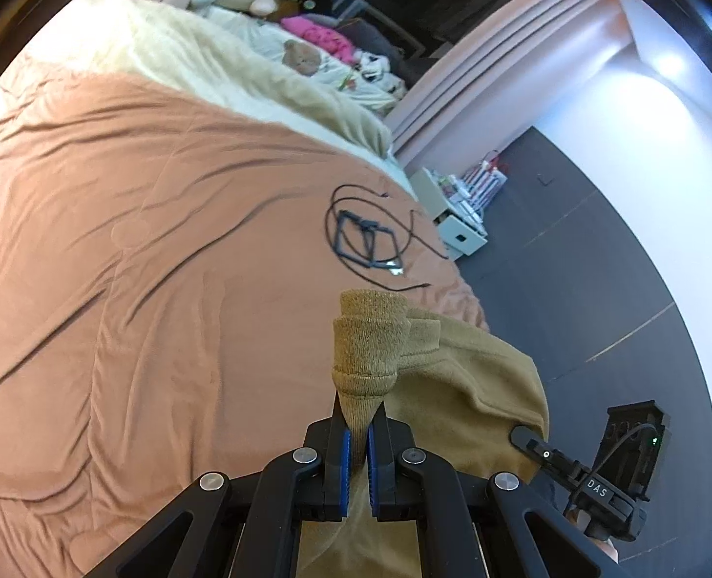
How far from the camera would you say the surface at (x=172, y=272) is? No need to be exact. Roughly 0.32 metres.
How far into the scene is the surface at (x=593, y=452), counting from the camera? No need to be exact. 0.94 metres from the camera.
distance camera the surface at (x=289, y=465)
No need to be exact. That's 0.07 metres.
